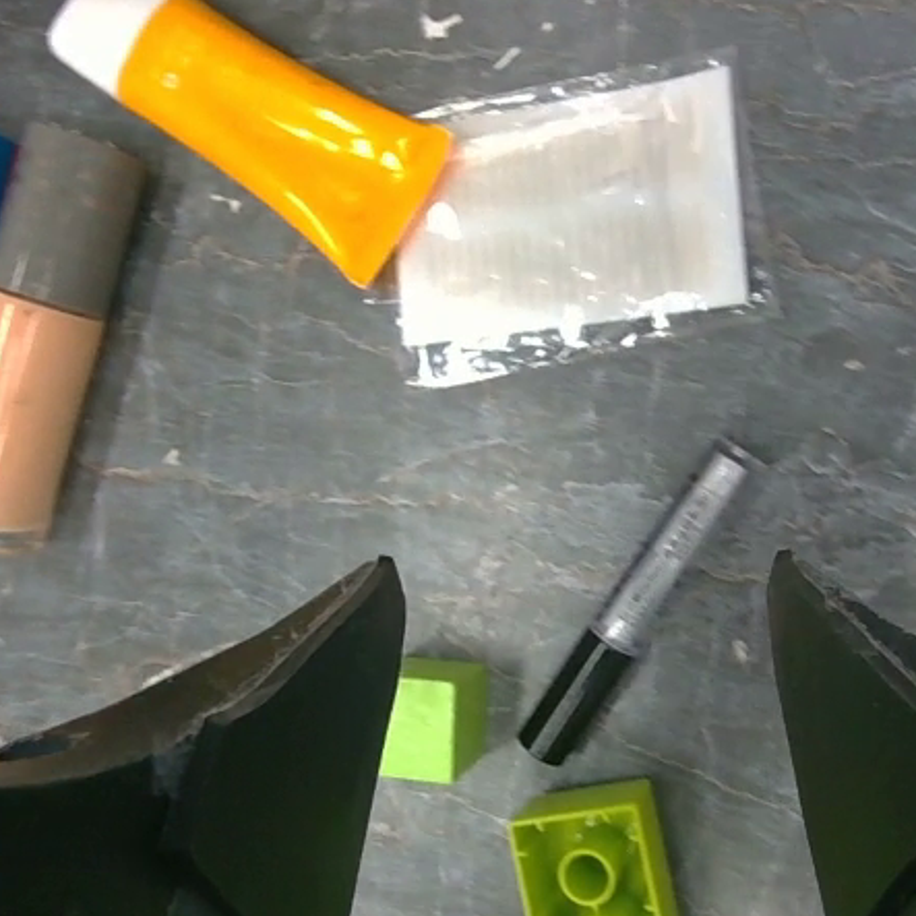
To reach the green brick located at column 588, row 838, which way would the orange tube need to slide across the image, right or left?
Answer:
right
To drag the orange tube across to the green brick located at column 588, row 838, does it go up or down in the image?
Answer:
down
